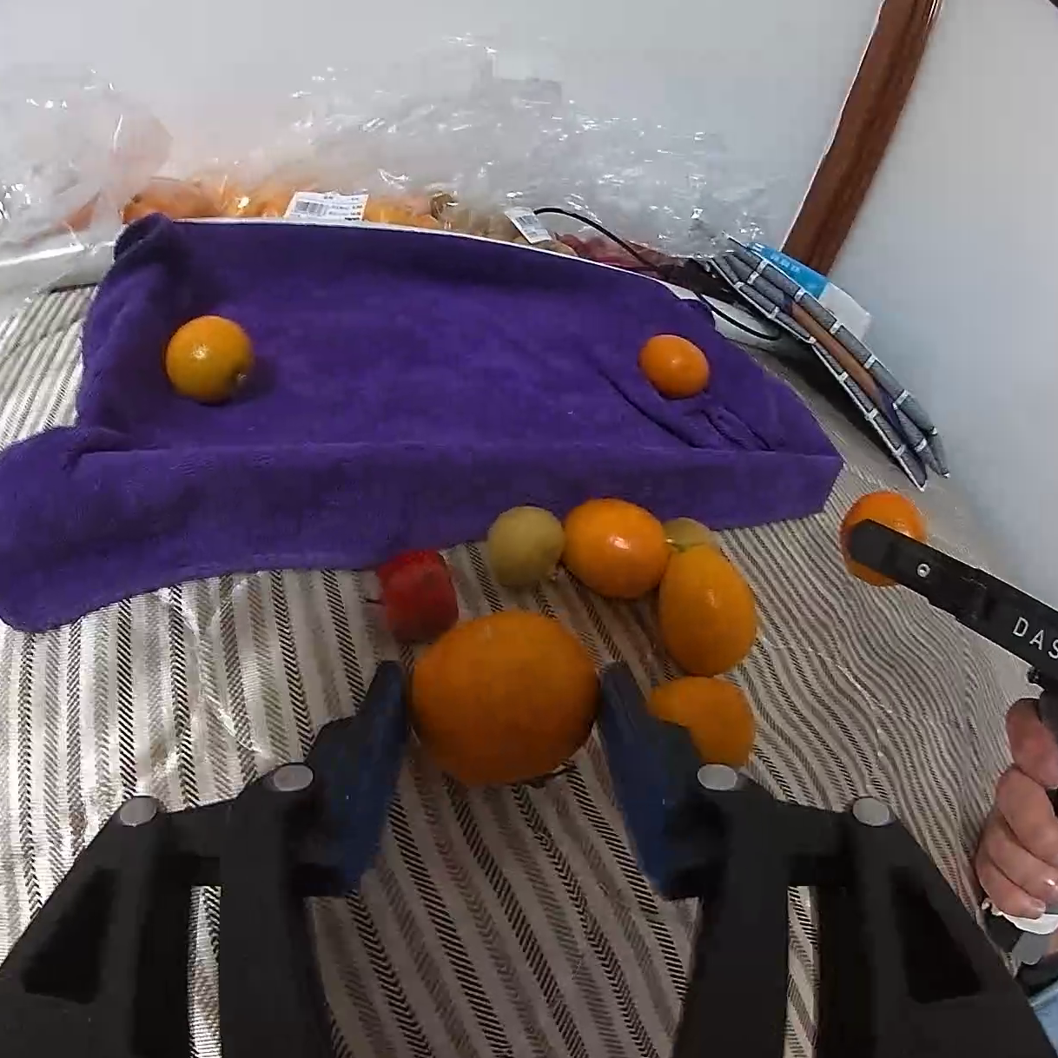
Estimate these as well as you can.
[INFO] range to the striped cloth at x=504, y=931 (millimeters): 96
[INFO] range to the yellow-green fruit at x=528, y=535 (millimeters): 159
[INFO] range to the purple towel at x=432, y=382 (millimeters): 225
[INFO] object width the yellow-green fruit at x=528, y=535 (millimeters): 23
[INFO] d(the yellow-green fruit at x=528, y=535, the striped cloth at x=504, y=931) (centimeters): 10.9
